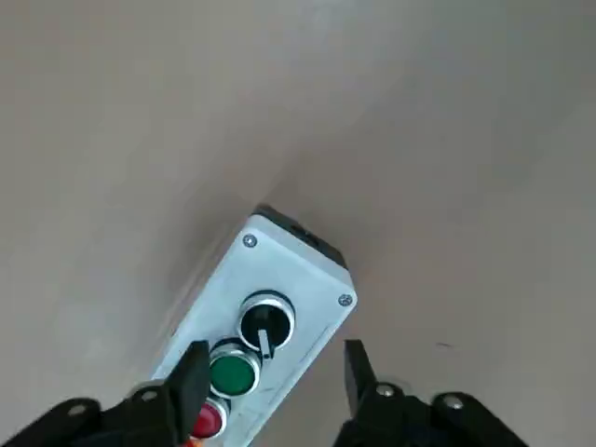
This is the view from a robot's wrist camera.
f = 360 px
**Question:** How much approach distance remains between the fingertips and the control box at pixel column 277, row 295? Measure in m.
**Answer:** 0.026

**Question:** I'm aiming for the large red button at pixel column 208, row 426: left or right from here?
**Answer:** left

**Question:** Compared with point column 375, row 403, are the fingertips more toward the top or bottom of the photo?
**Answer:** Top.

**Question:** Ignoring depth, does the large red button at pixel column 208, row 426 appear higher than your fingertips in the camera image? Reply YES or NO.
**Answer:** NO.

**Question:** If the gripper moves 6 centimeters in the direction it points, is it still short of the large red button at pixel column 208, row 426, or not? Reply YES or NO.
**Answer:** NO.

